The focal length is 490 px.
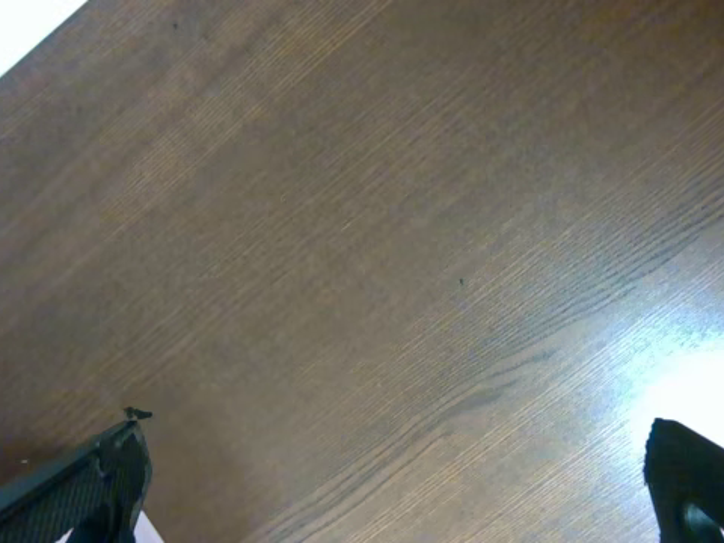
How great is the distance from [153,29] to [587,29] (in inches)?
12.79

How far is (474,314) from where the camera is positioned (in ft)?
1.18

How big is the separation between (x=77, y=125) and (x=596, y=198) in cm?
39.5

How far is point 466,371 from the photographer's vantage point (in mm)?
362

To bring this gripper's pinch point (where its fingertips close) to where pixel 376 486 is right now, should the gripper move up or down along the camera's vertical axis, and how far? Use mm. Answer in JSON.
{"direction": "down", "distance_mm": 128}

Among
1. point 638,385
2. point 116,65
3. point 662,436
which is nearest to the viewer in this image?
point 662,436

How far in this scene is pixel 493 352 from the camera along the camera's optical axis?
0.36 metres

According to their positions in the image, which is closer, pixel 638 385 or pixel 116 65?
pixel 638 385

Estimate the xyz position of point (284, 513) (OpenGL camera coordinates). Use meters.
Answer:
(-0.059, -0.185, -0.376)

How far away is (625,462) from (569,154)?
233 millimetres

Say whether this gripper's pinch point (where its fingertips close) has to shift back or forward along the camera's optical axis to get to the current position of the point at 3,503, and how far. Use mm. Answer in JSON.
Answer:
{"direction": "back", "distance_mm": 28}

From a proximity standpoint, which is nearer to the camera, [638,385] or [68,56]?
[638,385]

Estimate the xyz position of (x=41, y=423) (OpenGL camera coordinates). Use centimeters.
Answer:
(-24.9, -11.8, -38.9)

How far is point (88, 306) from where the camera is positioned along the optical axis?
0.38m

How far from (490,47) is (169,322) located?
12.47 inches

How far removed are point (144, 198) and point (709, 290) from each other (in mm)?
429

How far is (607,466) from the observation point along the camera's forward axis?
1.168 feet

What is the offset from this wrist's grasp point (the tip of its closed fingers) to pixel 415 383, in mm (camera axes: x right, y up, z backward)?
(36, -50, -271)

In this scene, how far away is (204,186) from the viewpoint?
1.228ft

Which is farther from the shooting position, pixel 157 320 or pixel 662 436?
pixel 157 320

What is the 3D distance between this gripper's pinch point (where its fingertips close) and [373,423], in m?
0.28

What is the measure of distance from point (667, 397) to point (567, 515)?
4.54 inches

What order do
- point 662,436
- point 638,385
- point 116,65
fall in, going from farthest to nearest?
point 116,65, point 638,385, point 662,436

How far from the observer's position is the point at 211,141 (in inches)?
14.69

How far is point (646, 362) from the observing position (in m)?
0.35

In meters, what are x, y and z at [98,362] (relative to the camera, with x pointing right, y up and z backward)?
(-0.202, -0.070, -0.385)

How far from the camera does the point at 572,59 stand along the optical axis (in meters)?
0.35
